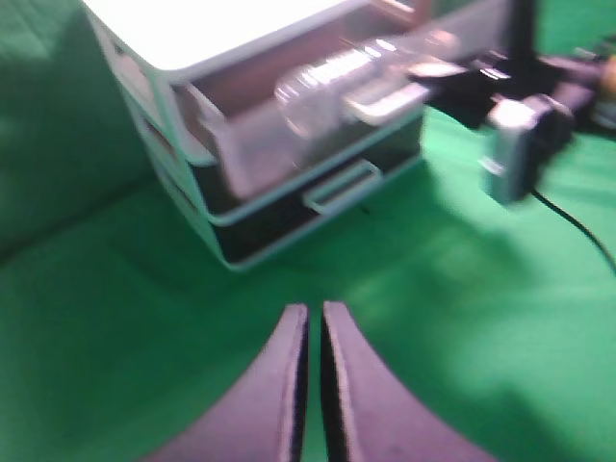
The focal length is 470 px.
> I'd like the distance from the camera to the spot at pixel 214,264. In cm, please. No need to be exact. Just the number.
62
> I'd like the distance from the camera to the spot at pixel 579,232. In cm, please. No need to be exact. Just the number.
60
> I'd like the distance from the camera to the spot at pixel 355,62. In cm, please. No need to be exact. Just the number.
45
> I'd like the distance from the camera to the spot at pixel 458,307. In cm, please. No need to be exact. Just the number.
54
> I'd like the distance from the camera to the spot at pixel 582,344. In cm, please. No need to be exact. Just the number.
50
> I'd like the distance from the camera to the spot at pixel 20,439. In cm, please. No need to be exact. Just the number.
48
> Give the depth of the spot at pixel 372,64 relative to the camera. In cm, please. No need to be exact. Just the number.
45
